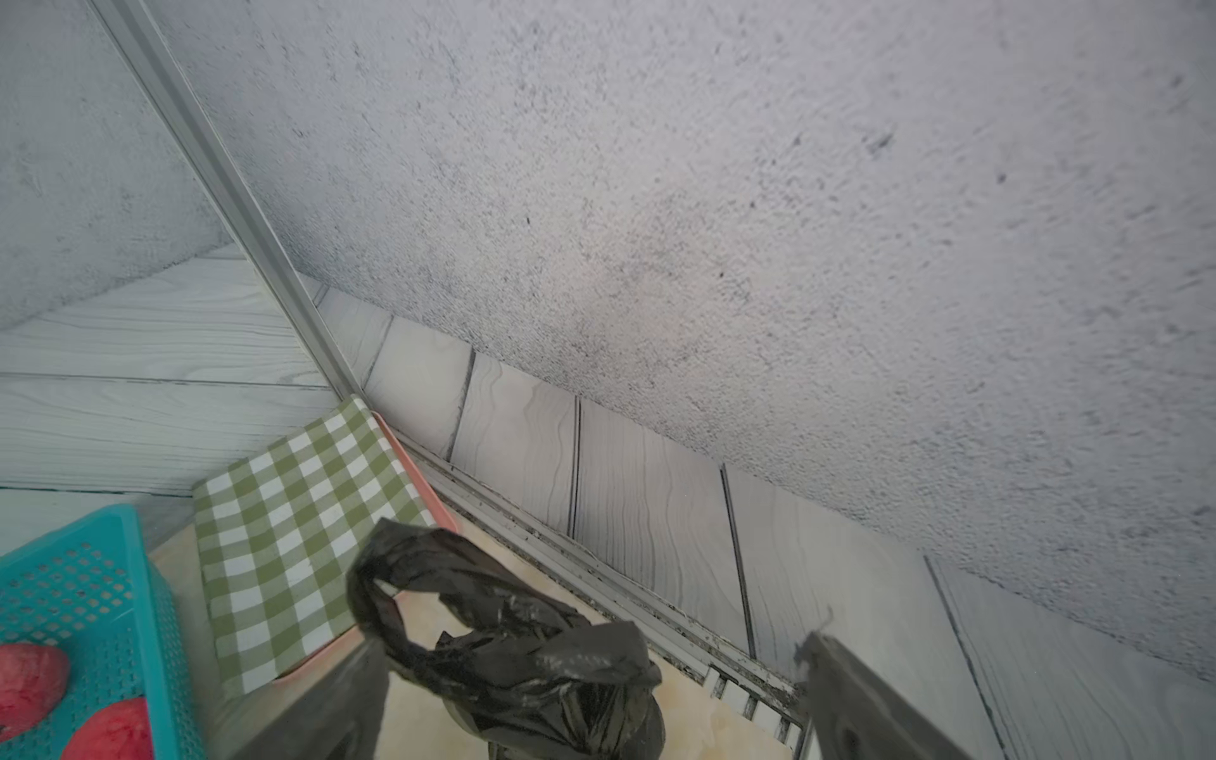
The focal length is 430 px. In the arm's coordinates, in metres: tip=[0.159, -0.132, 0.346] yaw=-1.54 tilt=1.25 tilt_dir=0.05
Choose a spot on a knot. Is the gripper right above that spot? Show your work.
Knot: at (520, 657)
Where the gripper would land: (609, 692)
Offset right in the picture: about -0.025 m
Offset up in the picture: about 0.007 m
Picture right, in the arm's axes = (cos(yaw), sin(yaw)) = (cos(-1.54), sin(-1.54)) = (0.031, -1.000)
Picture up, in the arm's axes = (-sin(yaw), cos(yaw)) = (1.000, 0.031)
Move = offset right * picture right + offset up * picture up = -0.025 * (0.031, -1.000) + 0.007 * (1.000, 0.031) = (0.006, 0.025) m
Goal = tip + move = (0.159, -0.132) + (0.006, 0.025) = (0.165, -0.107) m
Distance to move = sqrt(0.006^2 + 0.025^2) = 0.026 m
Lined up (within 0.02 m)? 0.026 >= 0.02, so no
